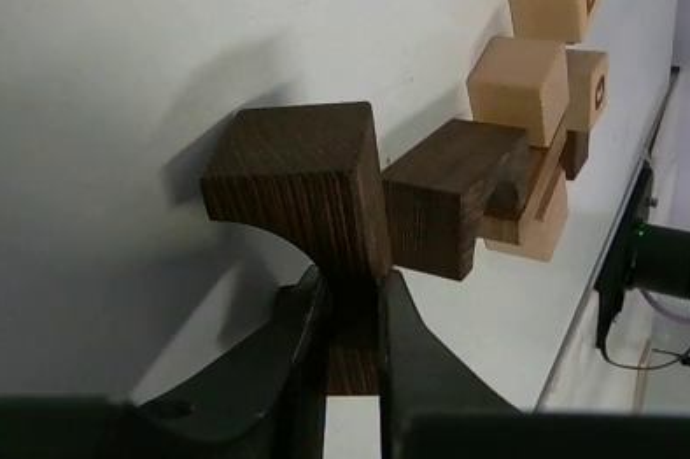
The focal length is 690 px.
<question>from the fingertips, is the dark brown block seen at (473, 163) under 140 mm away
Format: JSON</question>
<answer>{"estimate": true}</answer>
